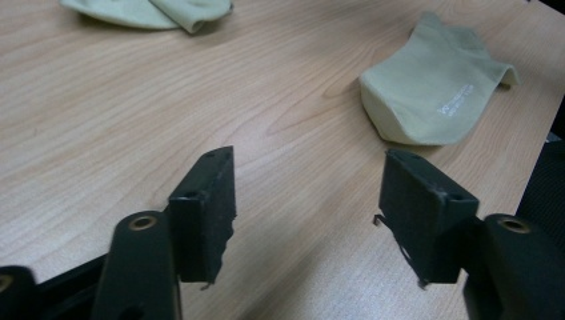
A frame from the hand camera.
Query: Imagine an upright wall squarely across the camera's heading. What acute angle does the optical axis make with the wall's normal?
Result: 53°
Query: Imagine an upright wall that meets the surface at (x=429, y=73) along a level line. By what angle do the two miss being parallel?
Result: 89°
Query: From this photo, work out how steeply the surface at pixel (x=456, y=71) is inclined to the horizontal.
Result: 25°
